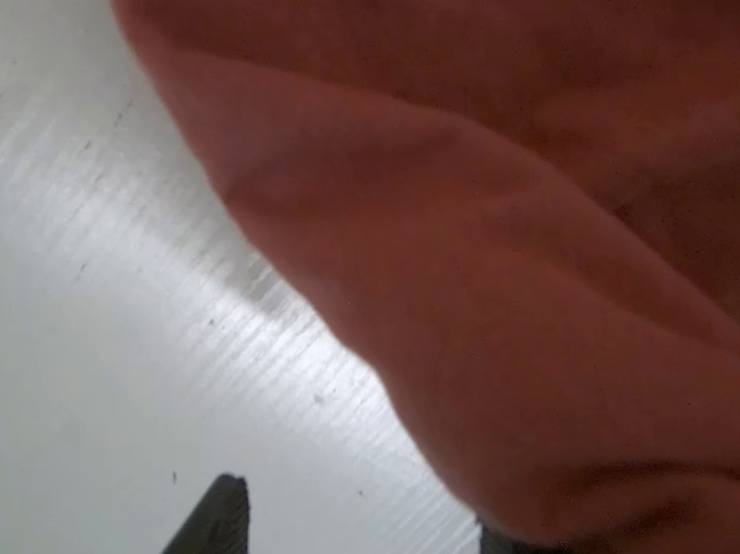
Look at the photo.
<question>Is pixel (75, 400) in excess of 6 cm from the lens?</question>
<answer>Yes</answer>
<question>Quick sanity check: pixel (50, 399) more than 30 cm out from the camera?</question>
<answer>No</answer>
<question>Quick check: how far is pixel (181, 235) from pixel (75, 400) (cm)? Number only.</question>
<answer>5.5</answer>
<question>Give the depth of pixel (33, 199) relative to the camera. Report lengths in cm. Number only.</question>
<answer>11.0</answer>
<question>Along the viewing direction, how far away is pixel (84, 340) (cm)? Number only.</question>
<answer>12.8</answer>
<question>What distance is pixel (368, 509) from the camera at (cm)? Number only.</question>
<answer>16.1</answer>
